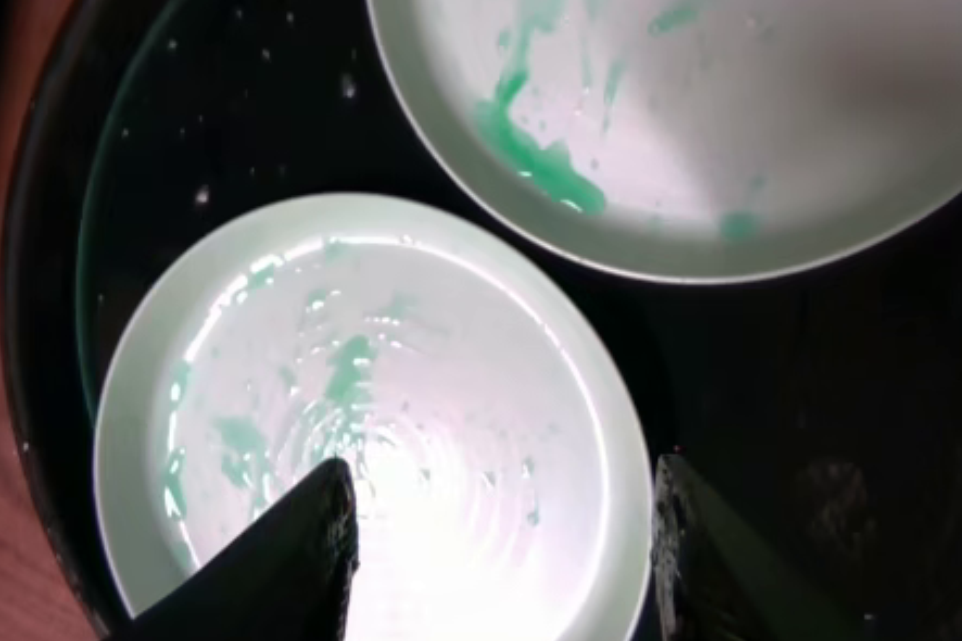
The sideways direction that takes the gripper away from the smeared plate near (389, 413) is right.
To align with the gripper, the black tray near (934, 440) must be shifted in the image frame to the left.
